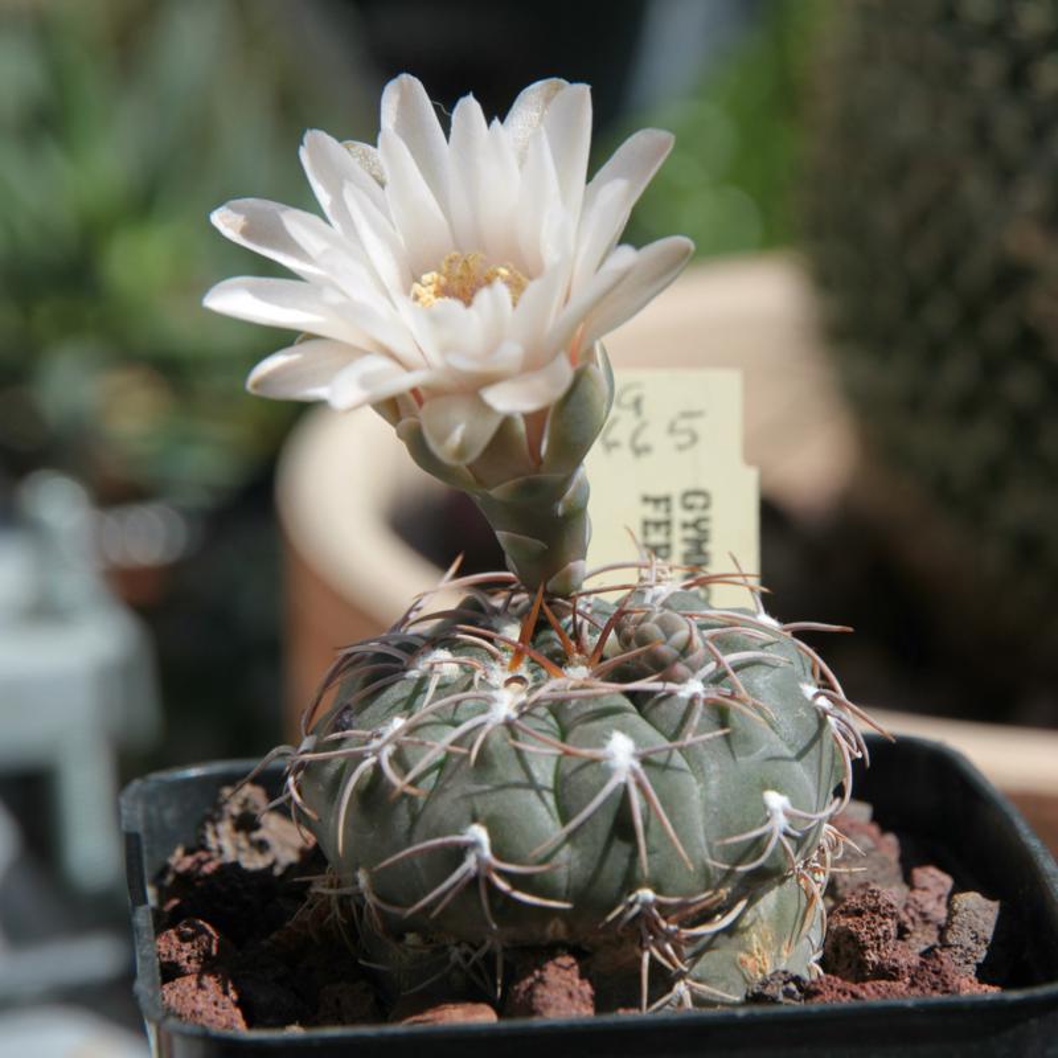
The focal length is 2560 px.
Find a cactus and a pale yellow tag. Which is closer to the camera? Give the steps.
Cactus: at (537, 665), depth ≈ 24.2 cm
Pale yellow tag: at (676, 476), depth ≈ 29.5 cm
Depths: 24.2 < 29.5
Closer: cactus
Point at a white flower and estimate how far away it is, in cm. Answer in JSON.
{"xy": [451, 261], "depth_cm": 24.0}
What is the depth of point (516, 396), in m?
0.223
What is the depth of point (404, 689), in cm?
23.9
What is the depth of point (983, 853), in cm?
27.0
